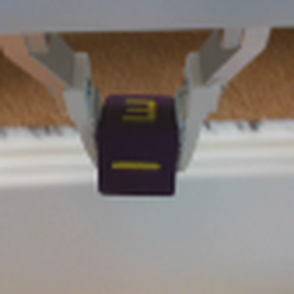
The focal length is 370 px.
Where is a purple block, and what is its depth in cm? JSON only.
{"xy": [138, 141], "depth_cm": 15.9}
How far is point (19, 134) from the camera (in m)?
0.259
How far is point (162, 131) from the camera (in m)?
0.157
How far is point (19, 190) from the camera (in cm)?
23.8
